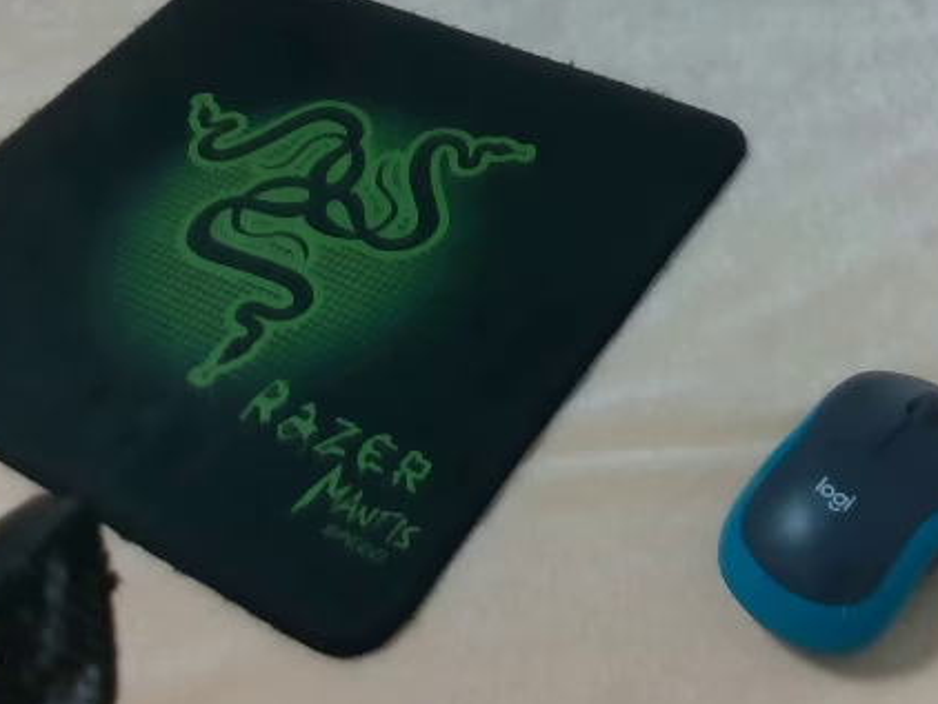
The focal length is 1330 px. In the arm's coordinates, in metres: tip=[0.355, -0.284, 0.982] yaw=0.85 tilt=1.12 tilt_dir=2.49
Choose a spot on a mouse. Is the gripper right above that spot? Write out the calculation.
Mouse: at (870, 511)
Where the gripper would land: below the picture
Error right in the picture: about 0.048 m
Error up in the picture: about 0.130 m
Picture right, in the arm's axes = (cos(yaw), sin(yaw)) = (cos(0.85), sin(0.85)) = (0.660, 0.751)
Picture up, in the arm's axes = (-sin(yaw), cos(yaw)) = (-0.751, 0.660)
Move = error right * picture right + error up * picture up = 0.048 * (0.660, 0.751) + 0.130 * (-0.751, 0.660) = (-0.066, 0.122) m
Goal = tip + move = (0.355, -0.284) + (-0.066, 0.122) = (0.289, -0.162) m
Distance to move = sqrt((-0.066)^2 + 0.122^2) = 0.139 m
Lined up (within 0.02 m)? 0.139 >= 0.02, so no
